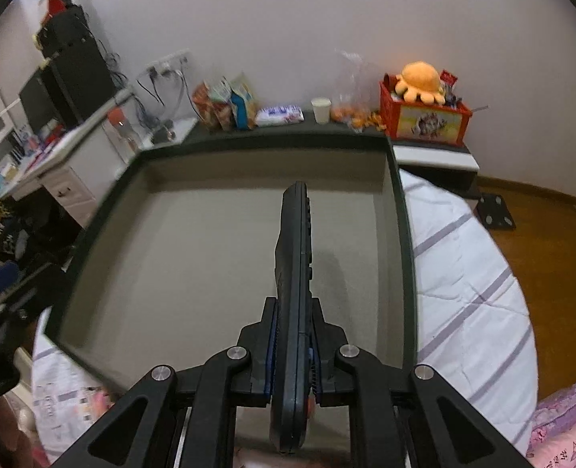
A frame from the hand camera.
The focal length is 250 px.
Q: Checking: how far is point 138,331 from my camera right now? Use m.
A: 0.174 m or so.
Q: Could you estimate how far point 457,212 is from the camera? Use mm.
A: Roughly 202 mm.
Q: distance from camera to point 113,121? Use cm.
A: 74.6 cm or so.
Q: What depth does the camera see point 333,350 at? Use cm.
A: The depth is 7.8 cm.
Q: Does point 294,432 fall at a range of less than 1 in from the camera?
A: nope
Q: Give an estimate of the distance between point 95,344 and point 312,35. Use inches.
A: My estimate is 41.7 in.
